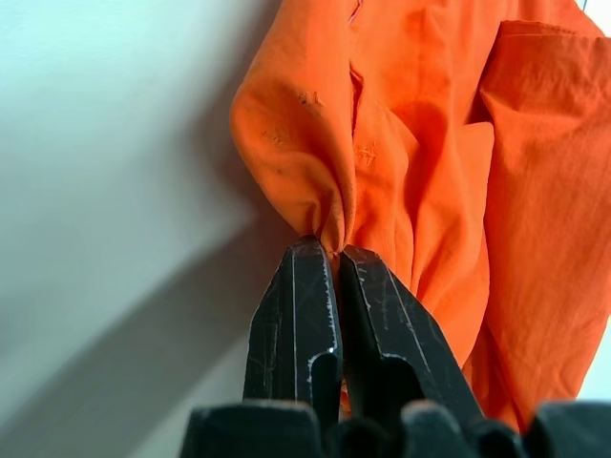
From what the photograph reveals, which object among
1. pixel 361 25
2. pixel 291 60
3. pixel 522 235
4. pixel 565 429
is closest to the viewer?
pixel 565 429

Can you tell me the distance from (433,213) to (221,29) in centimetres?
8.3

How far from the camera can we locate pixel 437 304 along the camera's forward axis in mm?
127

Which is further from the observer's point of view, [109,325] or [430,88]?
[430,88]

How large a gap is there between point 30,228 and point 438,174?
0.369 feet

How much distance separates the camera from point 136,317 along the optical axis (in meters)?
0.096

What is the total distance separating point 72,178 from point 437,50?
119 mm

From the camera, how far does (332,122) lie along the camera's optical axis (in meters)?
0.083

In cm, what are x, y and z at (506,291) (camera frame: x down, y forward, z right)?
(2.7, 16.2, 8.8)

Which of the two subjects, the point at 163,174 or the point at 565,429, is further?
the point at 163,174

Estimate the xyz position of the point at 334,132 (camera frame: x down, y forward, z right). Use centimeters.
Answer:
(-2.1, 8.4, 0.7)

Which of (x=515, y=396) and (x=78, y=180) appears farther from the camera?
(x=515, y=396)

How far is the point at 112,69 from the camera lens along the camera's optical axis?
8.6 cm

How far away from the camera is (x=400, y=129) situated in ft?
0.398

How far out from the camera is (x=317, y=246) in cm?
8.2

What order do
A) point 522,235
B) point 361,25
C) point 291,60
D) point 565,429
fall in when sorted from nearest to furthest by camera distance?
point 565,429 < point 291,60 < point 361,25 < point 522,235

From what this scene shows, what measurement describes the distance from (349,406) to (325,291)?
2.2cm

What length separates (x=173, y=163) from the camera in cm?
9.8

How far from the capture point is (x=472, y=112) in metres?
0.169

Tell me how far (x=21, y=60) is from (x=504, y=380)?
20.1cm

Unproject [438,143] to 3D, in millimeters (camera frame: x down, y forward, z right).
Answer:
(-28, 125, 45)

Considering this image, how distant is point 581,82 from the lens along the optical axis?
0.523ft

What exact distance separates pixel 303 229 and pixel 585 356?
155 millimetres
